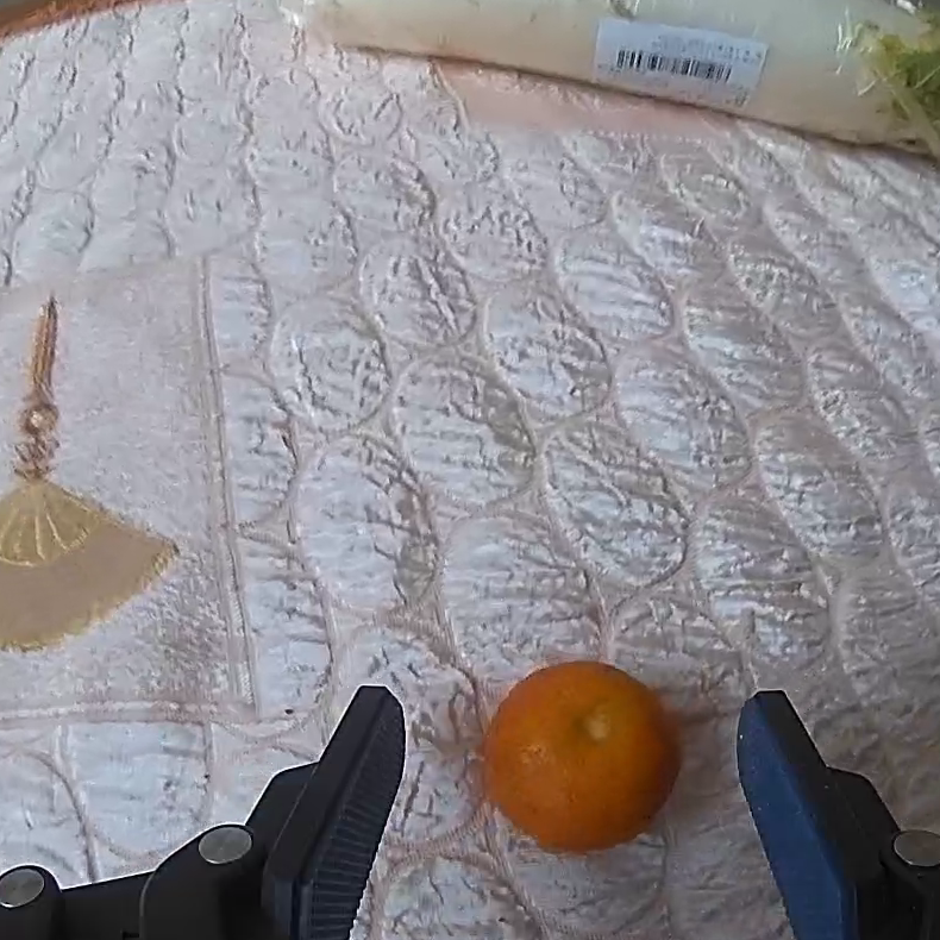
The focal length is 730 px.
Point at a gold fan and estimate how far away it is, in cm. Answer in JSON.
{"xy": [36, 565], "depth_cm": 13.5}
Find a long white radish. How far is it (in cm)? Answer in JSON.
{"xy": [612, 33], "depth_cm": 21.2}
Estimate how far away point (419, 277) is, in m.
0.19
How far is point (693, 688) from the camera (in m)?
0.15
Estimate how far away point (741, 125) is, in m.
0.26
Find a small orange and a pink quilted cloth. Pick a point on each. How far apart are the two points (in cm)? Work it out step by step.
Small orange: pixel (583, 754), depth ≈ 11.6 cm
Pink quilted cloth: pixel (696, 375), depth ≈ 18.8 cm
Gap across the image ≈ 8.4 cm
Depth gap = 18.8 − 11.6 = 7.2 cm
Straight-line distance = √(gap across the image² + depth gap²) = √(8.4² + 7.2²) = 11.1 cm
